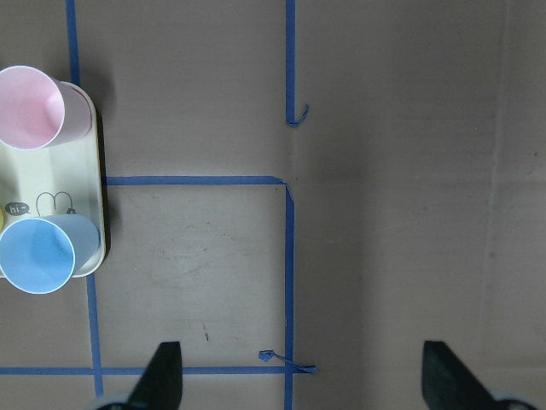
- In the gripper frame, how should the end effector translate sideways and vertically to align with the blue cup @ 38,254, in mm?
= 275 to the left; 27 down
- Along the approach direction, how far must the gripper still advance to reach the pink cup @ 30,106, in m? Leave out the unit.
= 0.278
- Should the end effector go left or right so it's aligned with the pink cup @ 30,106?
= left
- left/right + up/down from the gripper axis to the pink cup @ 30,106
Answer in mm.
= 277 to the left; 134 up
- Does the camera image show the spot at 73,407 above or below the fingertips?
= below
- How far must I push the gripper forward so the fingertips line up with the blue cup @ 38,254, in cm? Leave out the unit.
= 27.3
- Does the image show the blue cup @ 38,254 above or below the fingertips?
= above
